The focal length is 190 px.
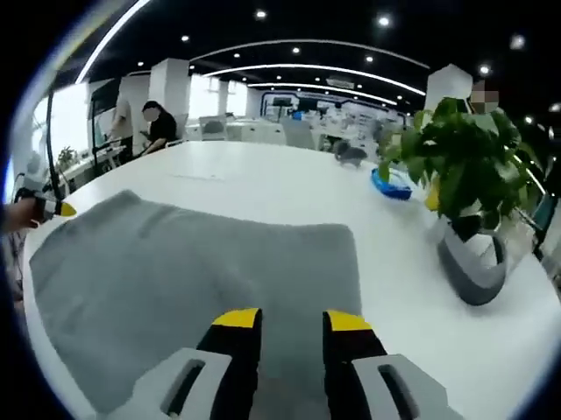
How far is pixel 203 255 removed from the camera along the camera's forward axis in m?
0.218

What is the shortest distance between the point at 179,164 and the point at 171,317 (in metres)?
0.573

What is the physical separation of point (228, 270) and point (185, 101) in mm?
4603

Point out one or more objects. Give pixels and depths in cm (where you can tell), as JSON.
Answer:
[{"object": "leafy potted plant", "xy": [460, 171]}, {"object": "towel", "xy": [193, 271], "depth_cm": 19.4}]

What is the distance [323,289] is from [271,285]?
5.7 cm

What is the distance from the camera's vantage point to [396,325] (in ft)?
0.498

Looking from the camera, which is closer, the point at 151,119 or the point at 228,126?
the point at 151,119

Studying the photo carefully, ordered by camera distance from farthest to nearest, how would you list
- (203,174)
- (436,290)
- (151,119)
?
(151,119)
(203,174)
(436,290)

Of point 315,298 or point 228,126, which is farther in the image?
point 228,126

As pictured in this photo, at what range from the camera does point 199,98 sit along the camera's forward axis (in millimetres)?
3556

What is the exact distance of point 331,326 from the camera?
0.084 m

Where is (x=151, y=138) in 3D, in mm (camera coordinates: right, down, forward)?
(-1623, -1002, 1601)

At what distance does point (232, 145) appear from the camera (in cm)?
85.2

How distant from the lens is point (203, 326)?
0.460ft

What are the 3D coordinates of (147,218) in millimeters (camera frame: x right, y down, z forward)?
(-257, -8, 271)

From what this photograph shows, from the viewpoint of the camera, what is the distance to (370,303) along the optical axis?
0.586 ft

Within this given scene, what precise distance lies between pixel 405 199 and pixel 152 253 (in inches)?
23.05

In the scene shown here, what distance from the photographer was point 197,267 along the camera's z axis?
0.201 metres
